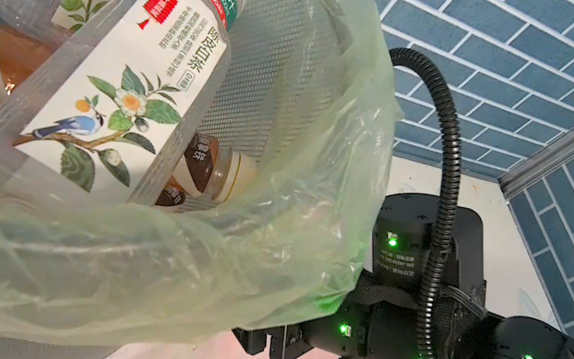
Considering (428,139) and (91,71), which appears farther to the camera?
(428,139)

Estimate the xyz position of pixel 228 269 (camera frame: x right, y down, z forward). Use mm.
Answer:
(-17, 24, 123)

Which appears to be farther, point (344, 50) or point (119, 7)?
point (344, 50)

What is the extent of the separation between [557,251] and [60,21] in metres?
0.857

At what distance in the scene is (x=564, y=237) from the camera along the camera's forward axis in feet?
2.578

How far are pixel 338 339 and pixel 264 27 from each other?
0.713ft

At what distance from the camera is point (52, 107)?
16.4cm

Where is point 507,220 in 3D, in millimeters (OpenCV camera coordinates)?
(399, 71, 783)

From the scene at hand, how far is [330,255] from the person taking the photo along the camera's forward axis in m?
0.137

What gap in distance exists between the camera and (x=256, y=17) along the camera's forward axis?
0.287 metres

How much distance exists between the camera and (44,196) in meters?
0.155

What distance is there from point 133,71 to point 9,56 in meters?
0.087

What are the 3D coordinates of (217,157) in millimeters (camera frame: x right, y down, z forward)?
(-44, -12, 266)

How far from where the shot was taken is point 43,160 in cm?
15.7

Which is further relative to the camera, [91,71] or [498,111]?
[498,111]

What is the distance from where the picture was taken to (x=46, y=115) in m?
0.162

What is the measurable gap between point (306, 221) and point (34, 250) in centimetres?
7.6

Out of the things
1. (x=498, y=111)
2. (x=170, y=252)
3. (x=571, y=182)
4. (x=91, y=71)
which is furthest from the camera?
(x=571, y=182)

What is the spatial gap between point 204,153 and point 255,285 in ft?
0.477

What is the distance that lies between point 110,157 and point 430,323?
0.199 metres

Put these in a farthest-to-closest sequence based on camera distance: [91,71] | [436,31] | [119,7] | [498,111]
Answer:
[498,111] → [436,31] → [119,7] → [91,71]

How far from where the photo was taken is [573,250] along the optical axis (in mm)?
768

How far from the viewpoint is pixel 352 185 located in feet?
0.510
